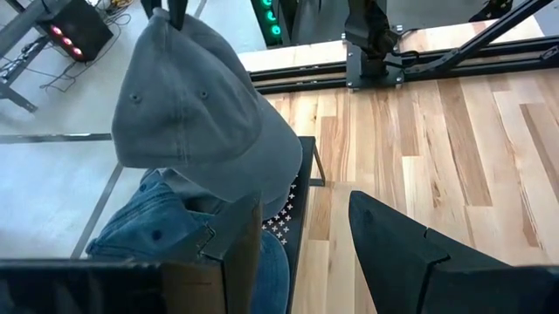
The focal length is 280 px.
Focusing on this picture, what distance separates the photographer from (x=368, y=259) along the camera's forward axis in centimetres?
8.8

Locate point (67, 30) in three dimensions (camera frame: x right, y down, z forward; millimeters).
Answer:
(-2095, -1261, 2742)

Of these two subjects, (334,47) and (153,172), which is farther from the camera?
(334,47)

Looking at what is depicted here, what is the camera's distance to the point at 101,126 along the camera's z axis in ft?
7.641

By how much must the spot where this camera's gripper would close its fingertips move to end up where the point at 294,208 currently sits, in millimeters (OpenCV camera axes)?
(8, 47, 275)

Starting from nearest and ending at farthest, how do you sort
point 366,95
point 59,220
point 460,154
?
point 460,154 → point 366,95 → point 59,220

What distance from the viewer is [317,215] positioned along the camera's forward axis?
1.748 ft

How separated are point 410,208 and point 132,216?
434 millimetres

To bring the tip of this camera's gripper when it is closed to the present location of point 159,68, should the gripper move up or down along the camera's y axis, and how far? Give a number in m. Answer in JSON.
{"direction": "up", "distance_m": 0.092}

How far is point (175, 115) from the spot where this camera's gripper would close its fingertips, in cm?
16.7

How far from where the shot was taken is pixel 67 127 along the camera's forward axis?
244.7 cm

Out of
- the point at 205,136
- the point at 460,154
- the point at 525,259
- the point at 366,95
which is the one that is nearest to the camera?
the point at 205,136

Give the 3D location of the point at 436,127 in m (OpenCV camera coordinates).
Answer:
(0.313, -0.064, 0.569)

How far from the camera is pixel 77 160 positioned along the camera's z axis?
7.150ft

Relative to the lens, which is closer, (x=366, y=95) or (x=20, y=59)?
(x=366, y=95)

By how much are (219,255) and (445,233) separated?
498mm

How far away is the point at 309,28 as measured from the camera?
2.042 meters

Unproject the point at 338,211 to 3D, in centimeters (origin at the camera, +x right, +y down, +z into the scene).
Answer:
(10.6, 9.7, 52.6)

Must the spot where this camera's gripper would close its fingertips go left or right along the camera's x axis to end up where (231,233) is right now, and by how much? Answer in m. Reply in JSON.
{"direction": "left", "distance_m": 0.023}

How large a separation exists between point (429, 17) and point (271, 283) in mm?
2339

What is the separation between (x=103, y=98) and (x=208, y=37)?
2824 mm

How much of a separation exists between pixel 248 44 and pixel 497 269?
2.588 m

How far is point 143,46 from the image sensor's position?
8.67 inches

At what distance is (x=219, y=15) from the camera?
2.836m

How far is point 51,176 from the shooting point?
2.148 m

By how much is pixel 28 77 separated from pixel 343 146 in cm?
394.5

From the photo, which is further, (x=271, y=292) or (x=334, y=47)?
(x=334, y=47)
